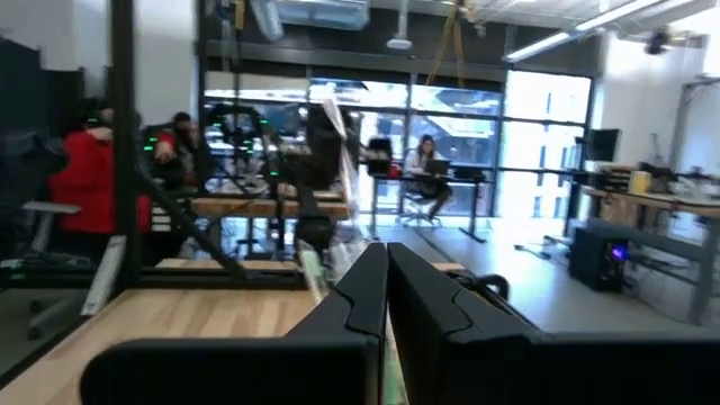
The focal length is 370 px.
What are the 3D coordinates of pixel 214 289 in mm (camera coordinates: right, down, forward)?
(-286, 180, 728)

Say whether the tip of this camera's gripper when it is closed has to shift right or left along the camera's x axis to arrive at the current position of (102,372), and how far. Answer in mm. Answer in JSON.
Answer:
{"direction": "left", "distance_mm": 36}

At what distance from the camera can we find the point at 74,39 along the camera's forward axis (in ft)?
10.59

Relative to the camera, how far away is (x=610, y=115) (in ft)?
15.31

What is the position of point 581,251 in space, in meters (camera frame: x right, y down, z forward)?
(1.913, 0.449, 3.127)

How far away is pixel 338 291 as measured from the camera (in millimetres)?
74

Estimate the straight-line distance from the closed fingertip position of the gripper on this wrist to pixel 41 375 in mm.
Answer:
564

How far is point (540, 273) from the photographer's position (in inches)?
126.46

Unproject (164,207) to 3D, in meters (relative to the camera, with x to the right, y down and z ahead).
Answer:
(-0.368, 0.016, 0.695)

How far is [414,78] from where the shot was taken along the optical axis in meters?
4.45

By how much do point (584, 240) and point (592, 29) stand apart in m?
2.05

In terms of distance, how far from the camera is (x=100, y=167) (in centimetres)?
178.1

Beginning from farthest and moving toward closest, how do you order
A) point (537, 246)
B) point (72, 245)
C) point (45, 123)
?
point (537, 246) → point (45, 123) → point (72, 245)

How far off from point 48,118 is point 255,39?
2.10 m

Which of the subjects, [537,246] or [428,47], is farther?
[428,47]

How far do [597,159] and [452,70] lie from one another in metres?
1.91

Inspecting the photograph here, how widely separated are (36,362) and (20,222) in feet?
1.19

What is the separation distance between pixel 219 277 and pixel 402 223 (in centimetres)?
384.9

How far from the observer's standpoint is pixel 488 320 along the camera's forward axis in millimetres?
62

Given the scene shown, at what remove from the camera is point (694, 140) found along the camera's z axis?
334.6cm

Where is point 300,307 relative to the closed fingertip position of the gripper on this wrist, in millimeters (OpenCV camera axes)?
(-115, 181, 565)

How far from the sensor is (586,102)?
15.547 ft

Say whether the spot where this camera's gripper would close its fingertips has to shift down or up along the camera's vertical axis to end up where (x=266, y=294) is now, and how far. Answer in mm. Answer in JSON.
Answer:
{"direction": "down", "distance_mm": 169}

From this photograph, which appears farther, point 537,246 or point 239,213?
point 537,246

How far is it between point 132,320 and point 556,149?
17.146ft

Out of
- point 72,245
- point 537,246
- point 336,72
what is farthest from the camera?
point 336,72

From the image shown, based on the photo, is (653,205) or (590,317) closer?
(590,317)
